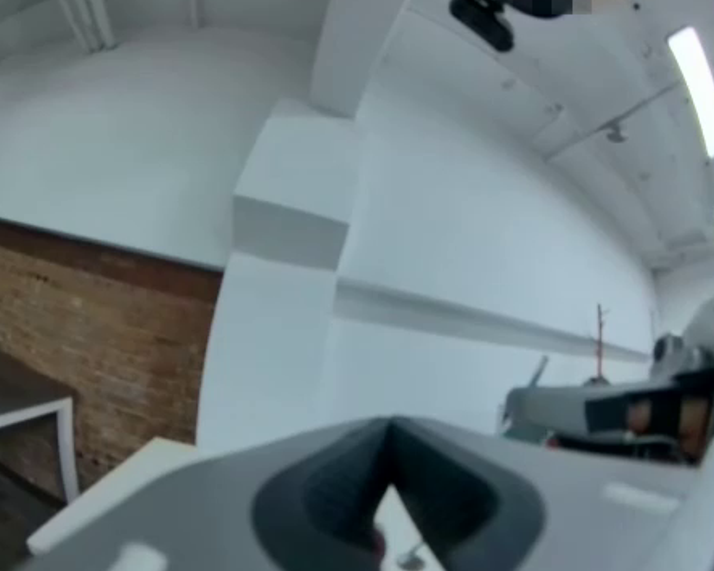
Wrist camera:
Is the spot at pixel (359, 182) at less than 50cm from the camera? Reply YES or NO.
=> NO
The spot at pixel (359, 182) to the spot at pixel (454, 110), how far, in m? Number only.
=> 1.163
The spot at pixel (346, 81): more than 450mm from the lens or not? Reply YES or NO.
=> YES
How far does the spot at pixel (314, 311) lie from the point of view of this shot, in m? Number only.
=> 0.872
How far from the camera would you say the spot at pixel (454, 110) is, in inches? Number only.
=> 58.9
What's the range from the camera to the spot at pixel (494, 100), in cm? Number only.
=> 149.0
